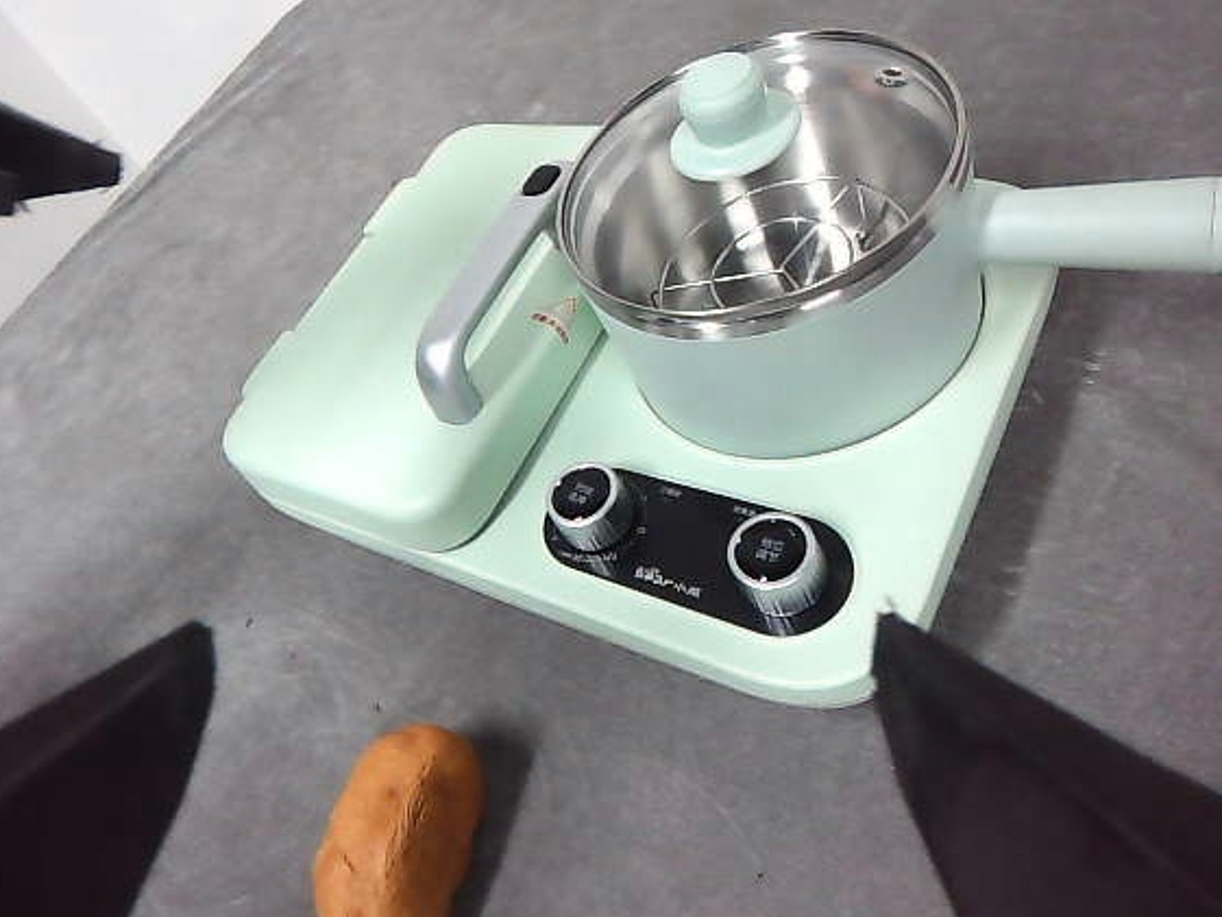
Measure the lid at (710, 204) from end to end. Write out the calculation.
Physical size ≈ 15.2 cm
Opposite edges: (571, 260), (962, 104)
Size in the image = √((962 − 571)² + (260 − 104)²) = 421 px
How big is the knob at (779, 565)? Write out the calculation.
Physical size ≈ 3.8 cm
Opposite edges: (755, 517), (801, 610)
Size in the image = √((801 − 755)² + (610 − 517)²) = 104 px
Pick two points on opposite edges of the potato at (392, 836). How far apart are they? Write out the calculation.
Physical size ≈ 5.8 cm
Opposite edges: (331, 814), (466, 864)
Size in the image = √((466 − 331)² + (864 − 814)²) = 144 px
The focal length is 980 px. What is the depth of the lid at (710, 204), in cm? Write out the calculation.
Depth = focal length × physical size / size in the image = 980 × 15.2 / 421 = 35.4 cm
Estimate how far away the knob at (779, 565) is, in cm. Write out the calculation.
Depth = focal length × physical size / size in the image = 980 × 3.8 / 104 = 35.8 cm
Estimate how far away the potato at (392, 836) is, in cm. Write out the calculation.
Depth = focal length × physical size / size in the image = 980 × 5.8 / 144 = 39.5 cm
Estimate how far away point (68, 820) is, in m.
0.092
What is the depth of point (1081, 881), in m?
0.082
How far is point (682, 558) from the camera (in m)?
0.393
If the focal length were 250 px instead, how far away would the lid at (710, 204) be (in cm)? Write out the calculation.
Depth = focal length × physical size / size in the image = 250 × 15.2 / 421 = 9.0 cm
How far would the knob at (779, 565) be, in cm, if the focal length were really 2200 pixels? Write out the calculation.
Depth = focal length × physical size / size in the image = 2200 × 3.8 / 104 = 80.4 cm
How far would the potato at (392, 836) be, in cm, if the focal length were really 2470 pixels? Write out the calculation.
Depth = focal length × physical size / size in the image = 2470 × 5.8 / 144 = 99.5 cm
